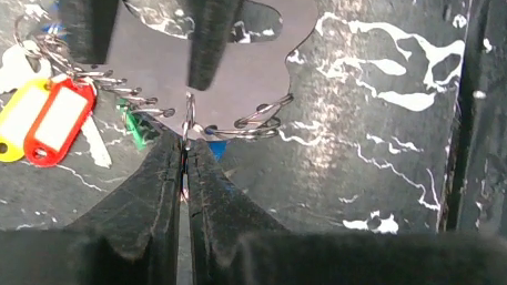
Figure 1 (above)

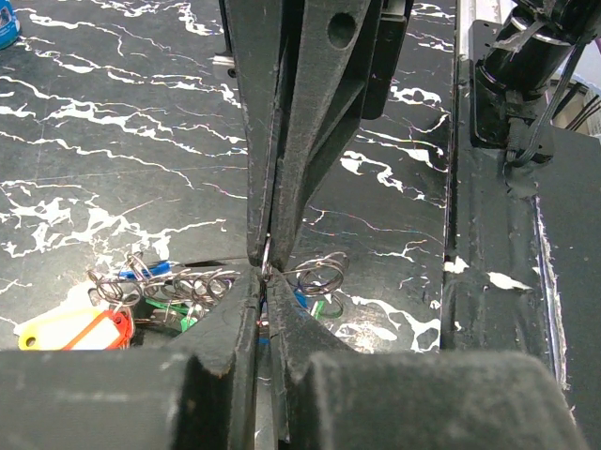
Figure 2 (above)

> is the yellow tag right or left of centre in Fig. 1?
left
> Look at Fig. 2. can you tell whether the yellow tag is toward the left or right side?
left
